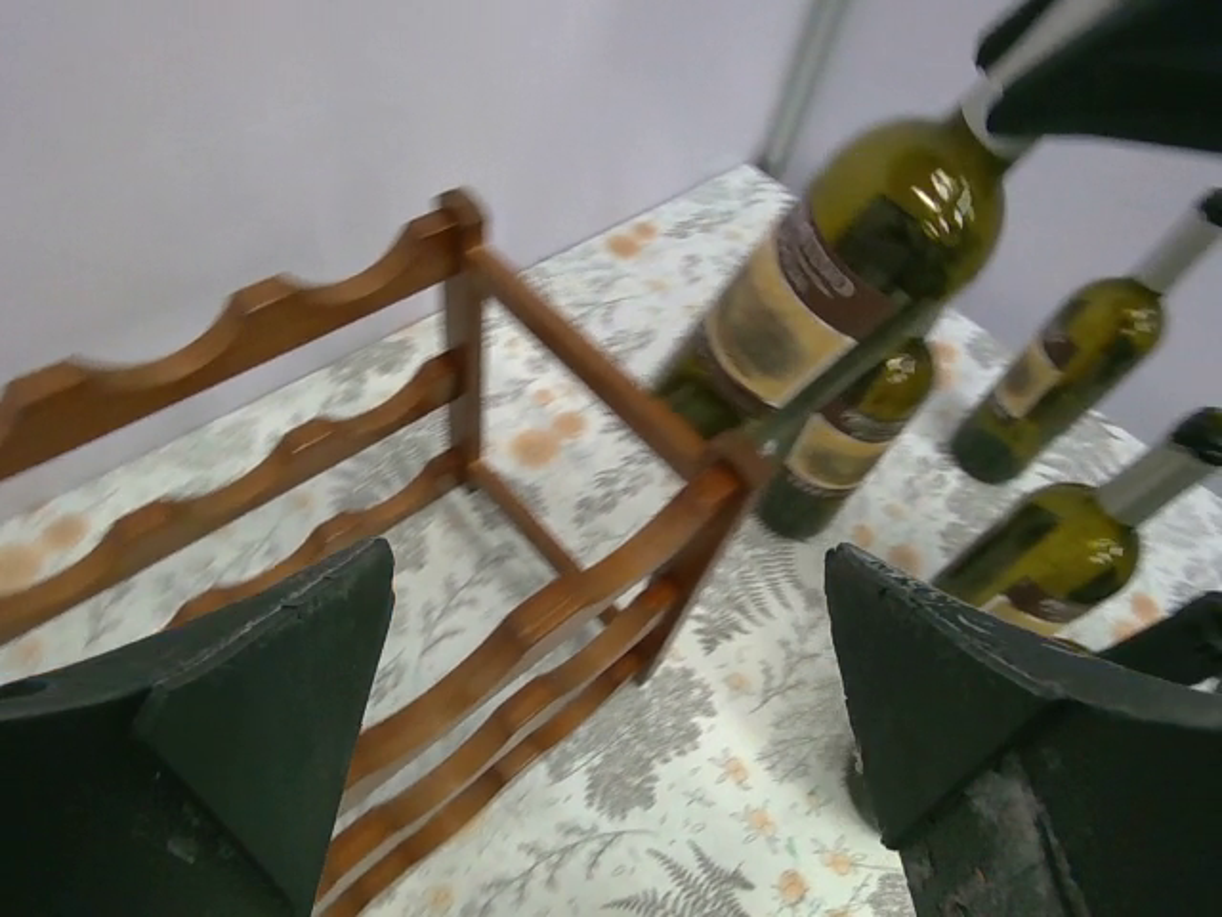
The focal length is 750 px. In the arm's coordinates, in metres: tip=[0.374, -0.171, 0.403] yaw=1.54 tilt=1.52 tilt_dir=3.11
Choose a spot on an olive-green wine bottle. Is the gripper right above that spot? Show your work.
Olive-green wine bottle: at (850, 430)
Spot straight below the gripper: (520, 875)
Gap right in the image ≈ 0.193 m
Gap up in the image ≈ 0.250 m
Image right, in the arm's axes = (cos(yaw), sin(yaw)) = (cos(1.54), sin(1.54)) = (0.031, 1.000)
Image up, in the arm's axes = (-sin(yaw), cos(yaw)) = (-1.000, 0.031)
Move = gap right × image right + gap up × image up = 0.193 × (0.031, 1.000) + 0.250 × (-1.000, 0.031) = (-0.244, 0.201) m
Goal = tip + move = (0.374, -0.171) + (-0.244, 0.201) = (0.130, 0.030) m
Length of the move = √((-0.244)² + 0.201²) = 0.316 m
Lined up (within 0.02 m)? 0.316 ≥ 0.02, so no
